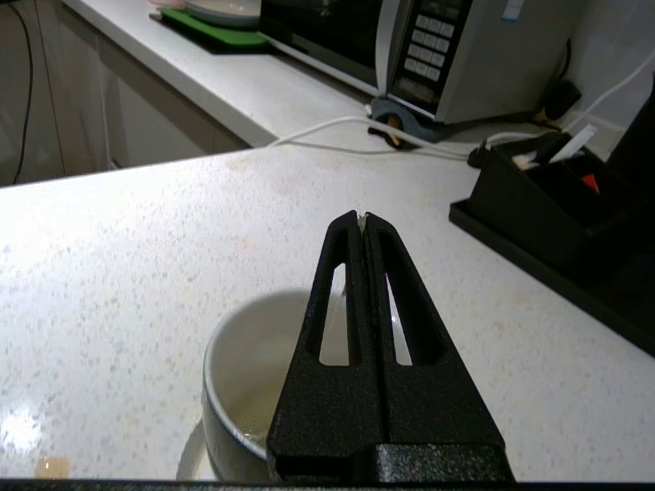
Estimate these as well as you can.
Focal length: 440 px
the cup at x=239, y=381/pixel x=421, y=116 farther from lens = pixel x=421, y=116
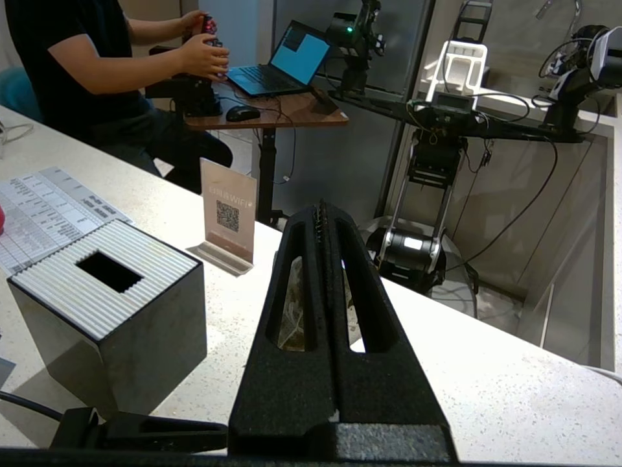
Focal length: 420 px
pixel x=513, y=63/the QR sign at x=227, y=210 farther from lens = pixel x=513, y=63
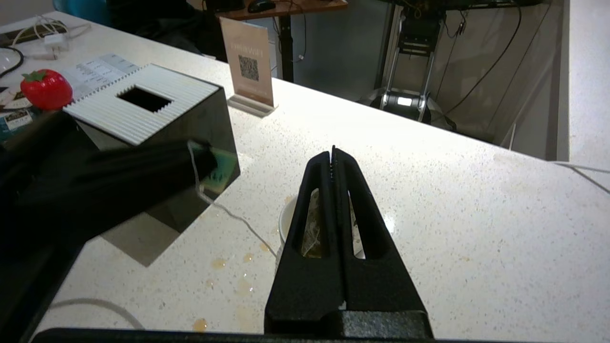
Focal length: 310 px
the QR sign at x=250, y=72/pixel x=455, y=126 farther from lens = pixel x=455, y=126
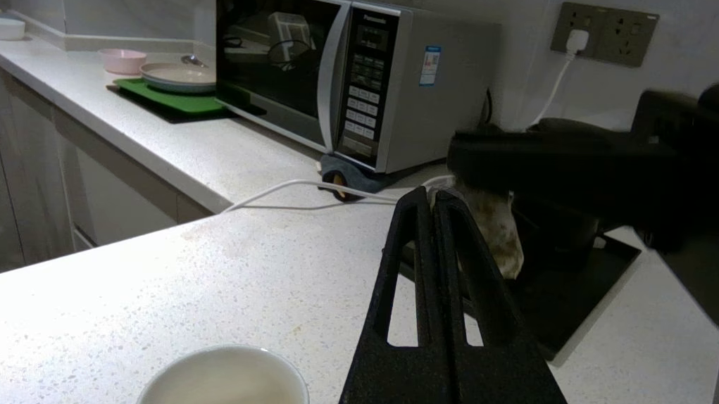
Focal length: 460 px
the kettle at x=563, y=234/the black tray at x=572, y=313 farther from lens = kettle
